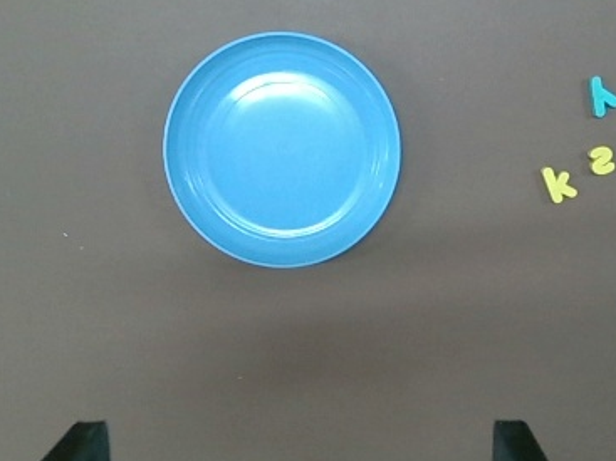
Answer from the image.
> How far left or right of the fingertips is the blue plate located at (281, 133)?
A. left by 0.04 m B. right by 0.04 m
A
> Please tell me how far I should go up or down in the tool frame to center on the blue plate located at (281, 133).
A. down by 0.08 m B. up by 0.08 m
B
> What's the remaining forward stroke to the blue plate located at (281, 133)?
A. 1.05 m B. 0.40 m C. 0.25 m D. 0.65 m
B
